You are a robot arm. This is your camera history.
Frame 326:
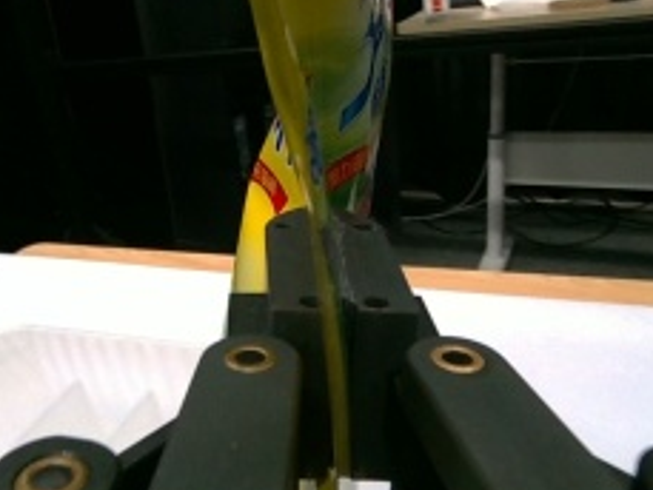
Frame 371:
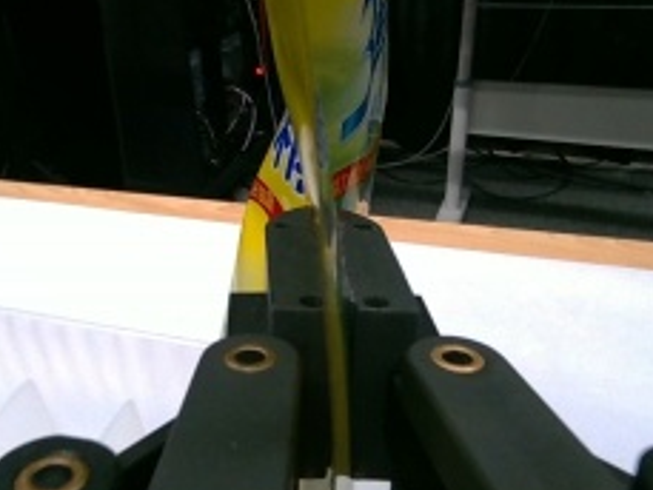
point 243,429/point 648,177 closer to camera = point 243,429
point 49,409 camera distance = 27.6 cm
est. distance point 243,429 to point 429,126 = 183.2 cm
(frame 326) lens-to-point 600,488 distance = 5.5 cm
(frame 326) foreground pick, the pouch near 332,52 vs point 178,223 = the pouch near 332,52
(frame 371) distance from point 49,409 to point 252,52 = 180.5 cm
